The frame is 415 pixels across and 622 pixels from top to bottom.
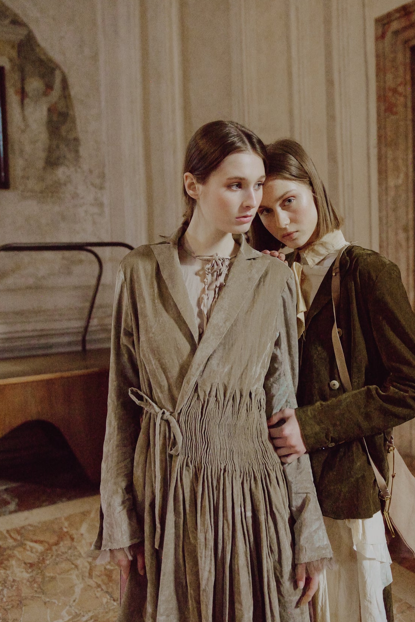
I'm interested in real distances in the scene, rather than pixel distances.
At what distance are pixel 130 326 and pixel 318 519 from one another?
2.02ft

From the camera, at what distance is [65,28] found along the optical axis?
4731 millimetres

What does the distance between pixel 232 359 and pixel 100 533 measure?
20.4 inches

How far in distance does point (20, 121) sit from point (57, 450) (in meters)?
2.57

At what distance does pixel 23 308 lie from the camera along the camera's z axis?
4.68 meters

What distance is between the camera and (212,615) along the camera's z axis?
4.30 ft

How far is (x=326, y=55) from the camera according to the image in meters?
4.06

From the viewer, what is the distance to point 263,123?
184 inches

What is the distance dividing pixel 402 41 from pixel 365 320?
286cm

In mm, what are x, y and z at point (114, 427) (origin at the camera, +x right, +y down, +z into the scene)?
(-220, 275, 1432)

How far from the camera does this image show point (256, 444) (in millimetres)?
1351

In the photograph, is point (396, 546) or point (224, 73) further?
point (224, 73)

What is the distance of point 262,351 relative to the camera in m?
1.35

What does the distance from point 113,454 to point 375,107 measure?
3.15 meters

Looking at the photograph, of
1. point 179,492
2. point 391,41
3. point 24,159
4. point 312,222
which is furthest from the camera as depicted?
point 24,159

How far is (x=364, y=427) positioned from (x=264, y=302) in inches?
15.0

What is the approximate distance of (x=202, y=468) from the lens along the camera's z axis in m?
1.31

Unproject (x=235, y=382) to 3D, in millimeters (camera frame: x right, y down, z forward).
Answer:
(63, 158, 1323)

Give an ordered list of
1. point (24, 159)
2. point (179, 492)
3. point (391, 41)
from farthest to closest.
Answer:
point (24, 159)
point (391, 41)
point (179, 492)

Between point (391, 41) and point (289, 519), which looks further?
point (391, 41)

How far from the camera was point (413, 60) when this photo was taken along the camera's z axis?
12.0ft

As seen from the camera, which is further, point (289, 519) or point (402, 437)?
point (402, 437)

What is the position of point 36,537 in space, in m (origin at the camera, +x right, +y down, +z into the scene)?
(-0.91, 1.20, 3.24)
